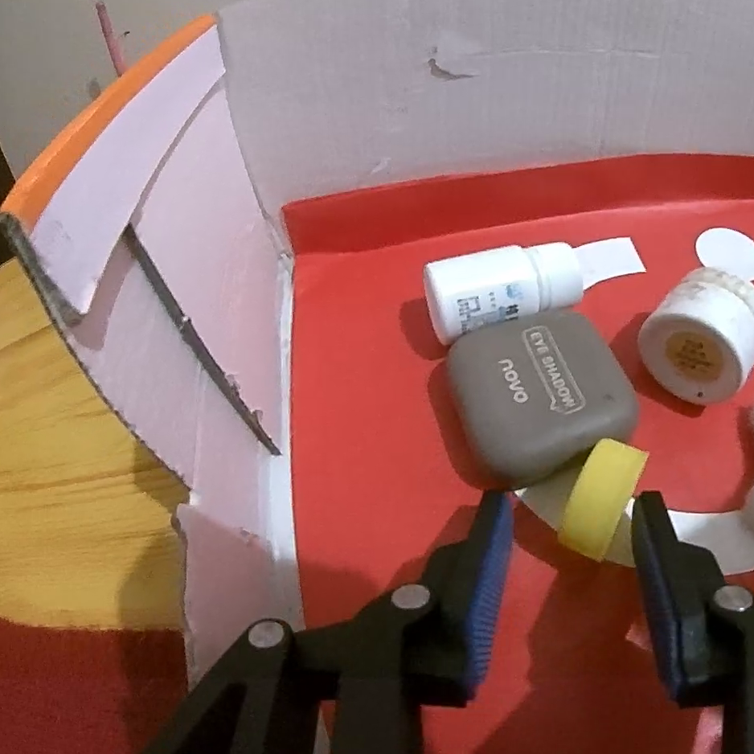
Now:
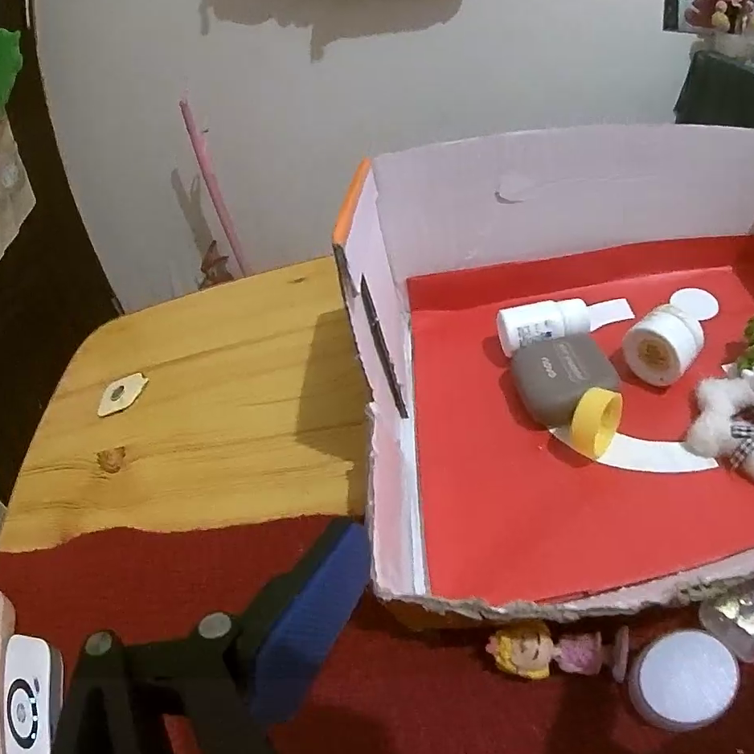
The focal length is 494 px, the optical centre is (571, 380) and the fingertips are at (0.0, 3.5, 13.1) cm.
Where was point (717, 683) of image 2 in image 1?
out of view
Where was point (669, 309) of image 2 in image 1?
[719, 277]
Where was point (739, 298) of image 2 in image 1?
out of view
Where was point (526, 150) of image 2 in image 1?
out of view
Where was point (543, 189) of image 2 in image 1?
[496, 59]
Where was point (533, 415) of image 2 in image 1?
[486, 461]
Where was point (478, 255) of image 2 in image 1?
[394, 164]
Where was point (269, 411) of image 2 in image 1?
[106, 430]
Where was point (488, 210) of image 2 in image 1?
[408, 90]
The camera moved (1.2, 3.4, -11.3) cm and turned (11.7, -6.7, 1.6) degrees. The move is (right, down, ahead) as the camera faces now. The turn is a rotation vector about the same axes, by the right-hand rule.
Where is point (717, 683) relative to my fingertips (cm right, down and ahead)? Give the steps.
In image 1: out of view, so can't triangulate
Estimated depth ≈ 14.6 cm
Right of the camera ≈ 5.2 cm
Down from the camera ≈ 10.8 cm
From the fingertips = (right, down, depth) - fingertips = (5.2, 10.8, 14.6) - (0.0, 3.5, 13.1) = (5.2, 7.3, 1.5) cm
Would closing now pinch that exact spot? no
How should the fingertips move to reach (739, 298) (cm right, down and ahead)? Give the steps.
In image 1: out of view, so can't triangulate
Estimated depth ≈ 31.8 cm
Right of the camera ≈ 11.3 cm
Down from the camera ≈ -5.6 cm
From the fingertips = (right, down, depth) - fingertips = (11.3, -5.6, 31.8) - (0.0, 3.5, 13.1) = (11.3, -9.1, 18.7) cm
Would closing now pinch that exact spot? no
